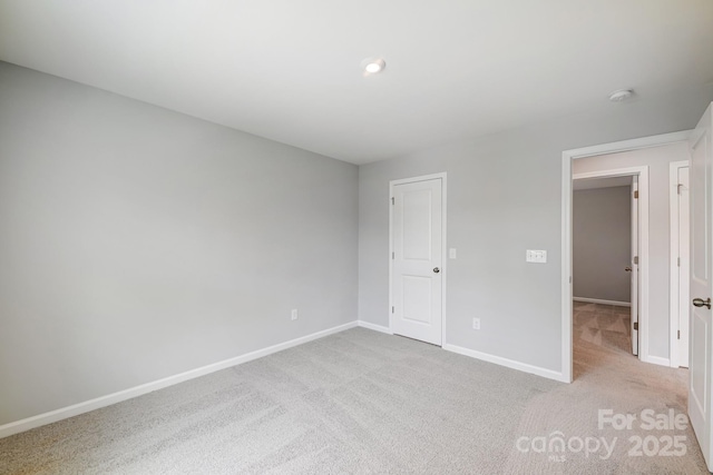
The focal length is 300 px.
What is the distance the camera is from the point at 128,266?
2.43 meters

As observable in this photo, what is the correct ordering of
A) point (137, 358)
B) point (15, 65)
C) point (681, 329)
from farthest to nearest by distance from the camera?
1. point (681, 329)
2. point (137, 358)
3. point (15, 65)

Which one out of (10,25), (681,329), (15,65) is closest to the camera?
(10,25)

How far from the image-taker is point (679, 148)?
10.1 feet

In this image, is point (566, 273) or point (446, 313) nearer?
point (566, 273)

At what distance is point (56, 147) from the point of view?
2127mm

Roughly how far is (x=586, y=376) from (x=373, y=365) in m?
2.00

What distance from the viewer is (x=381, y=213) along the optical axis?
13.9ft

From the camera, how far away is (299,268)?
3713 mm

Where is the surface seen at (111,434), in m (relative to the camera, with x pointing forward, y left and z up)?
(1.99, 1.62, -1.30)

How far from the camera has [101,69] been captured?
2.03 metres

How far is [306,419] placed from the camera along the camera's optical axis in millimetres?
2141

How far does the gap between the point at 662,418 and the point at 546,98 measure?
2.51 metres

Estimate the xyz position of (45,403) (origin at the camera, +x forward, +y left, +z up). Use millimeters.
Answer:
(2086, 2159, -1151)

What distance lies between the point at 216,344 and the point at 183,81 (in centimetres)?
232

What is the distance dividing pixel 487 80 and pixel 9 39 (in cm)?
295

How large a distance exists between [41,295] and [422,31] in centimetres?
298

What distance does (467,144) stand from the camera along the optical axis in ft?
11.1

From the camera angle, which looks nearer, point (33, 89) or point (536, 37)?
point (536, 37)

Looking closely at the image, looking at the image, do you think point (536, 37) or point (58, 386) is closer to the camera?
point (536, 37)

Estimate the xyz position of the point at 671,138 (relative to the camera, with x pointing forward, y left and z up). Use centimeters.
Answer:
(229, -240, 76)

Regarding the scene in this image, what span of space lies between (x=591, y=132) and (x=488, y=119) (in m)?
0.85

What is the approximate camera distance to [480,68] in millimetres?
1987
